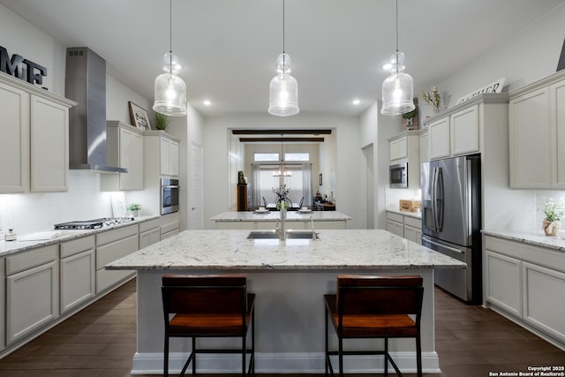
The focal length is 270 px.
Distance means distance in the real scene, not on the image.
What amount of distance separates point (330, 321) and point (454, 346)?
118 centimetres

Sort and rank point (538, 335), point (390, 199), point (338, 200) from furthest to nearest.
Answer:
1. point (338, 200)
2. point (390, 199)
3. point (538, 335)

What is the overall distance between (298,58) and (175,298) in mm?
3325

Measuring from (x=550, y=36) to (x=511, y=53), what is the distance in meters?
0.47

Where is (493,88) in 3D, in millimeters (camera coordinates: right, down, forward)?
(2607, -1235, 3387)

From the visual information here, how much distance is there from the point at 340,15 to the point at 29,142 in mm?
3209

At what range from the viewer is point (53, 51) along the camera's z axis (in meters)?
3.19

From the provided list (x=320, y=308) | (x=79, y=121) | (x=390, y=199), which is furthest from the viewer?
(x=390, y=199)

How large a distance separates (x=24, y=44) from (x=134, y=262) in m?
2.84

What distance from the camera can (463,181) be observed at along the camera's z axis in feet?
10.0

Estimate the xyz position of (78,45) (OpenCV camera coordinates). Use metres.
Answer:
(-2.48, -1.74, 3.32)

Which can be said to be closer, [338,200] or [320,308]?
[320,308]

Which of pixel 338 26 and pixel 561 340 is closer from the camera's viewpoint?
pixel 561 340

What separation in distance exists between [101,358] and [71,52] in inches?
136

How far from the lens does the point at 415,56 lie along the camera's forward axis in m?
3.65

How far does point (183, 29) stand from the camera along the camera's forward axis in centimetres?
298

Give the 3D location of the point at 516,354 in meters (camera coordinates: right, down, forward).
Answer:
(1.85, 1.32, 2.17)

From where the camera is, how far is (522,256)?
8.21 feet

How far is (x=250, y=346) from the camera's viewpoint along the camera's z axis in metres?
2.01

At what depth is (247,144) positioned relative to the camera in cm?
1183

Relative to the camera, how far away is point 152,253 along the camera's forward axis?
1.95 metres

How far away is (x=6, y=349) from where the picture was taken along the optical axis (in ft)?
7.15

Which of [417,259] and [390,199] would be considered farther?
[390,199]
